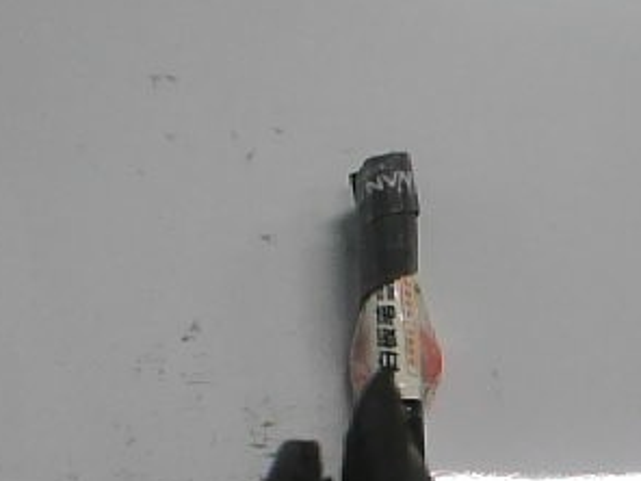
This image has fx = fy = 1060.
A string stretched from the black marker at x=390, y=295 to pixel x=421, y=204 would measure 5 cm.
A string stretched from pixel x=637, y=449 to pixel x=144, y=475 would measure 16 cm.
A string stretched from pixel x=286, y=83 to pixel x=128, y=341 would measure 11 cm.
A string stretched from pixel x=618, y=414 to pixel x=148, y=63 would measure 20 cm.
